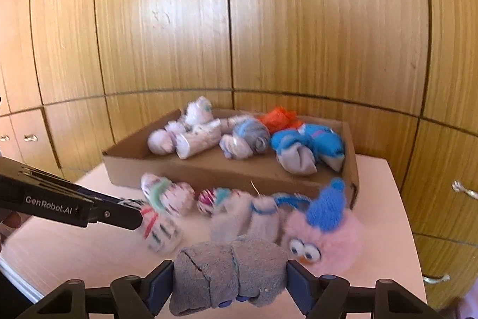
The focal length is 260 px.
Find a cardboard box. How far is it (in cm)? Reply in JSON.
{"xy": [129, 159], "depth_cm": 27.4}
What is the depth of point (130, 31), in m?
0.404
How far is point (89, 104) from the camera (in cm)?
54.6
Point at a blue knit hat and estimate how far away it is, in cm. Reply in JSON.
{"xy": [324, 213], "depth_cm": 16.1}
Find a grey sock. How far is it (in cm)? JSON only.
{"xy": [205, 275], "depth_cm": 10.5}
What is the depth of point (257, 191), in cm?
23.1
